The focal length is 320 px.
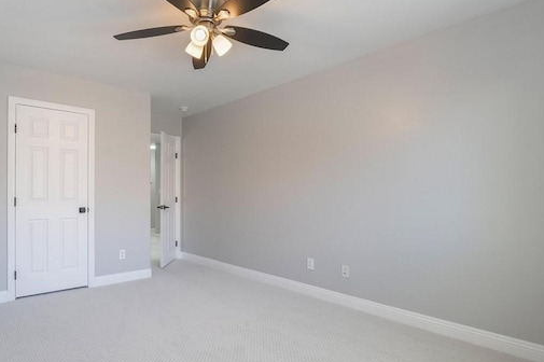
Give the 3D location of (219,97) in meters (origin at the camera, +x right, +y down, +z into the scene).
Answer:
(-0.70, -1.13, 4.51)

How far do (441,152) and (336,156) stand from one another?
1037mm

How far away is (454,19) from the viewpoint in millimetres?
2428

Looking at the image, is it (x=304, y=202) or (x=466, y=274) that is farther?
(x=304, y=202)

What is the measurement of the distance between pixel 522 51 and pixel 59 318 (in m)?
4.26

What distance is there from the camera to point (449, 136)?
2.52m

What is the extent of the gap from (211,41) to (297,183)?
188 centimetres

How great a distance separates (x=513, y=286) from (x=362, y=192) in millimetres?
1389

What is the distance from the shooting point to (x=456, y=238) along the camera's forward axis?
2.46 meters

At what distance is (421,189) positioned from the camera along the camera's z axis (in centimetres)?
267

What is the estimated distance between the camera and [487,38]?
235 cm

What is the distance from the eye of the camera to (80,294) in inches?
143

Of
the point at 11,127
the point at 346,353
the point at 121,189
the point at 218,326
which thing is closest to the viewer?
the point at 346,353

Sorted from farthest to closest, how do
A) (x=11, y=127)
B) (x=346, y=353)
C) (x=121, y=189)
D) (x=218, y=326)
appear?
1. (x=121, y=189)
2. (x=11, y=127)
3. (x=218, y=326)
4. (x=346, y=353)

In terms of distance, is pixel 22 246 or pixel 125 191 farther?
pixel 125 191

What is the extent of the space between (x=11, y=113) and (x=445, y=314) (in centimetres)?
454

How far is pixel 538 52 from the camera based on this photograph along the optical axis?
83.5 inches

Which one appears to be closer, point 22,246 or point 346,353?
point 346,353

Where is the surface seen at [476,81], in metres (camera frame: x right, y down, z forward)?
(1.55, -0.75, 2.39)

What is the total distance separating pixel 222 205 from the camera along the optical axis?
15.7 ft

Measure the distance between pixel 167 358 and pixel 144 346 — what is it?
0.94ft

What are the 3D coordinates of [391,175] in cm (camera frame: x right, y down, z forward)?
(109, -5, 287)

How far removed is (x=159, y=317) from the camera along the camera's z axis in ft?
9.67
